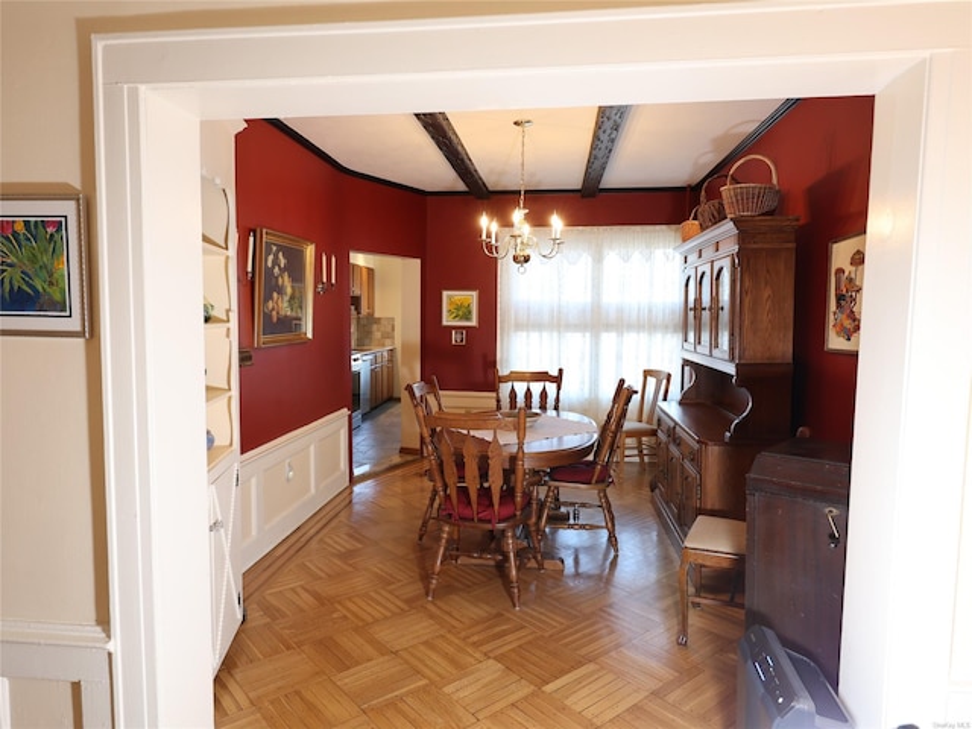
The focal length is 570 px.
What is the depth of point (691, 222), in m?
4.203
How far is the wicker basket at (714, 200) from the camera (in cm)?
386.1
